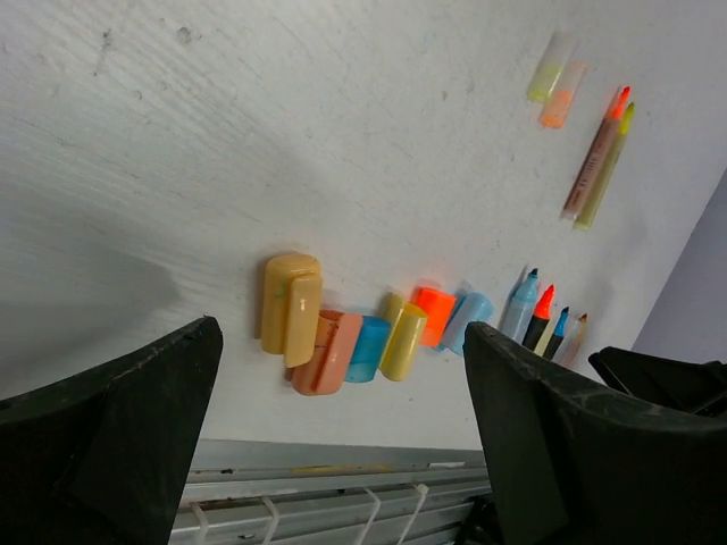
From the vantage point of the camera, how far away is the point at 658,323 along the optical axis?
28.80 inches

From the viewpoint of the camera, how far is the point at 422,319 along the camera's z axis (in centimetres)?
22.9

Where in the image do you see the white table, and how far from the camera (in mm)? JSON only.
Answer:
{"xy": [341, 136], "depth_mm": 181}

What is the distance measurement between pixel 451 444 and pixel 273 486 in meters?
0.169

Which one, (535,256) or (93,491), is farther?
(535,256)

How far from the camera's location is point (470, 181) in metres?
0.251

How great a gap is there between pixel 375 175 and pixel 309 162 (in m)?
0.037

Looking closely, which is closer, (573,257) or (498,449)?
(498,449)

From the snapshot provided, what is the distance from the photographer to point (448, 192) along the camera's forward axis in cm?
24.1

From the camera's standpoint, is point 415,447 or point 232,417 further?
point 415,447

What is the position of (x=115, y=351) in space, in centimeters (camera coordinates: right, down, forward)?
(-8.2, 2.6, 15.1)

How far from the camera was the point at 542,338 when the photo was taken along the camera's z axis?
381mm

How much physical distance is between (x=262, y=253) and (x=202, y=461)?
10.7 centimetres

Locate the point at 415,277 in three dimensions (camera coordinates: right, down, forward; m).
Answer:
(0.034, 0.001, 0.249)

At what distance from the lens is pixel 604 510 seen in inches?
2.61

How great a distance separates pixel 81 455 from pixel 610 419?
0.283 ft

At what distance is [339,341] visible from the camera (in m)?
0.198

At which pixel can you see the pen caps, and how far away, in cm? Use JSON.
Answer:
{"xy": [291, 307], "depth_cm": 17.3}

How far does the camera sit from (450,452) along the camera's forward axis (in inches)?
15.19
